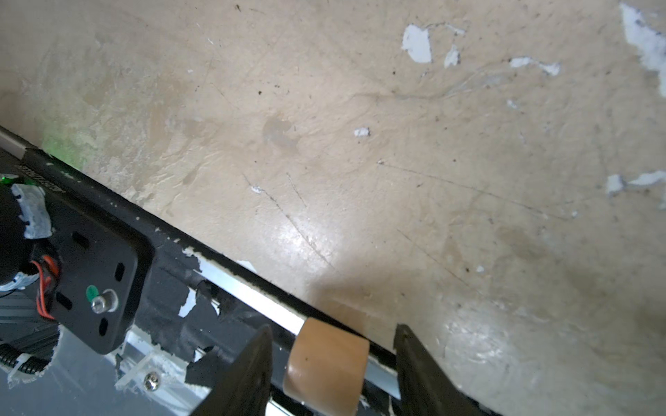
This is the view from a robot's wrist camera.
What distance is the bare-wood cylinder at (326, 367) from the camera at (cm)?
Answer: 9.0 centimeters from the camera.
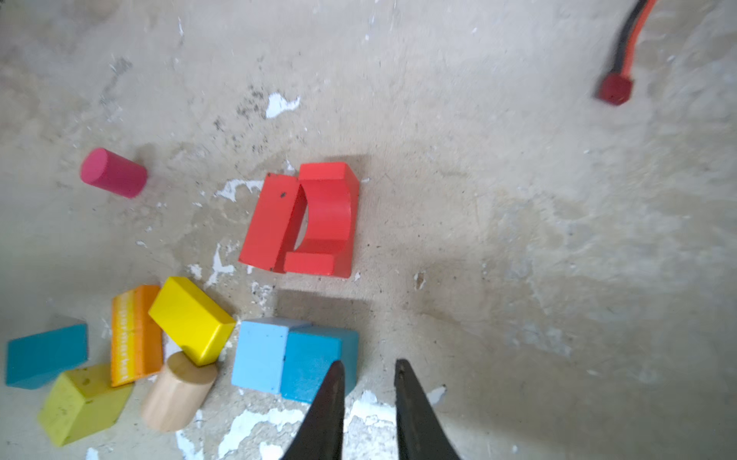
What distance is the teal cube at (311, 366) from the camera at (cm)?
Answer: 12.5 centimeters from the camera.
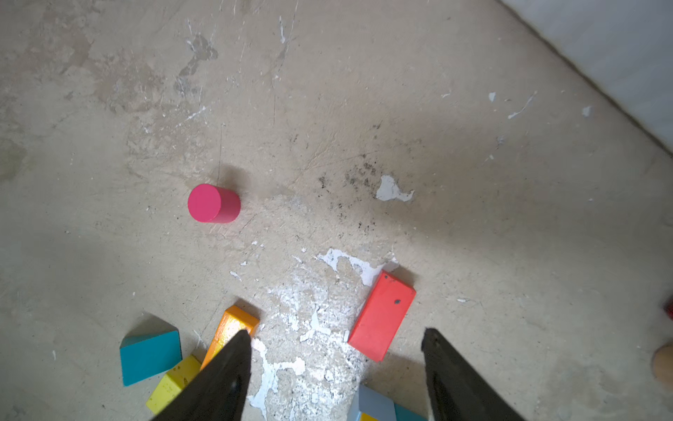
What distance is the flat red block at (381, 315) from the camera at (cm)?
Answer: 18.3 centimeters from the camera.
